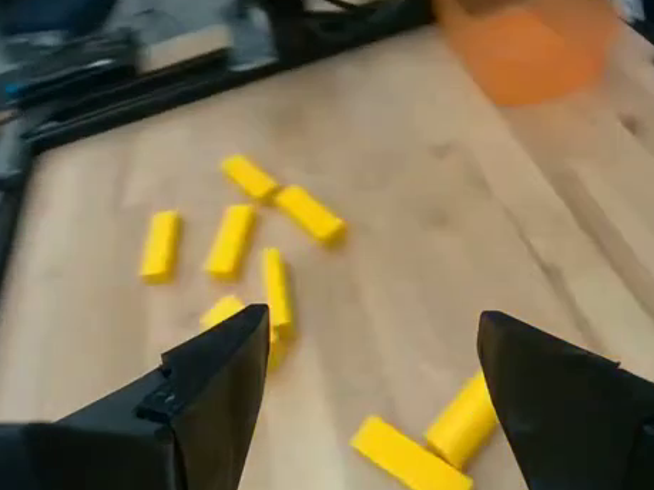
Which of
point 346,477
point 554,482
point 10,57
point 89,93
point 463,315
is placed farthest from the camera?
point 10,57

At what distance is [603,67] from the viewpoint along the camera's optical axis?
1.573 ft

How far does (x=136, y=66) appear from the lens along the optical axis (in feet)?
2.18

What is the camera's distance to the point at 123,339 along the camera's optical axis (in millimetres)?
409

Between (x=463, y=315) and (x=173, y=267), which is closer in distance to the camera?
(x=463, y=315)

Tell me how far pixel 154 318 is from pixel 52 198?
9.64 inches

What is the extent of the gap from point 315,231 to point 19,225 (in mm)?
356

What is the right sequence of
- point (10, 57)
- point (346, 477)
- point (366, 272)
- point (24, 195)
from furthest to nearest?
point (10, 57)
point (24, 195)
point (366, 272)
point (346, 477)

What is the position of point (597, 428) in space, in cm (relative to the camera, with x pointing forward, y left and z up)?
(6.7, -4.0, -2.7)

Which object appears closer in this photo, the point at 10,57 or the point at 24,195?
the point at 24,195

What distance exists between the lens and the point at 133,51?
674 mm

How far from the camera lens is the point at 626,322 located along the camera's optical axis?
1.058ft

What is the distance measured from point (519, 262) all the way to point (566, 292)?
1.65 inches

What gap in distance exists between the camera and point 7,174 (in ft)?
1.83

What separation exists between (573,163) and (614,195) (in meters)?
0.05

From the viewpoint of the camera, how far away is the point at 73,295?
1.483ft

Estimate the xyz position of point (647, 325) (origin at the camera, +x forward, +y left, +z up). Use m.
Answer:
(0.318, -0.227, -0.057)

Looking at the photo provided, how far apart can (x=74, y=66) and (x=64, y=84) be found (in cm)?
3.4

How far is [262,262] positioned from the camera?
42.8 centimetres

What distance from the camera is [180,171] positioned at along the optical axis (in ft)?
1.75

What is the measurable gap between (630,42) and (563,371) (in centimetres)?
56.4

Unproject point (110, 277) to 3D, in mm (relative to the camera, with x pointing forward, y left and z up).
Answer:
(457, 212, -32)

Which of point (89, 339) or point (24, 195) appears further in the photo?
point (24, 195)
